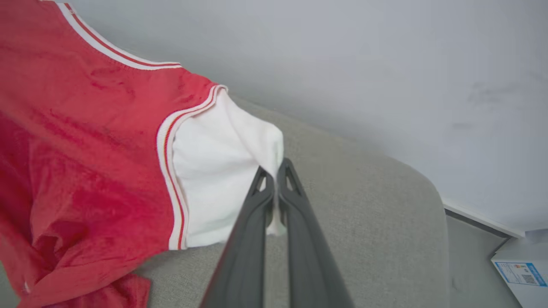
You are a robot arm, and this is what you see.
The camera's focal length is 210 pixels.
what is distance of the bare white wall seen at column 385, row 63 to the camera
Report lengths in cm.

39.7 cm.

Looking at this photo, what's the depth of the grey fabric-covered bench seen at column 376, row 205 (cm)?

I'd estimate 34.9 cm.

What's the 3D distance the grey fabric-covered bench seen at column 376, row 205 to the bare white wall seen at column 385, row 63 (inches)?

10.6 in or so.

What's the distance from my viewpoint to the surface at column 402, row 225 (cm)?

The camera is 34.2 cm from the surface at column 402, row 225.

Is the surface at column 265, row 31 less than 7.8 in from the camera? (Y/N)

N

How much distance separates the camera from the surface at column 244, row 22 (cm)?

I'd say 41.8 cm.

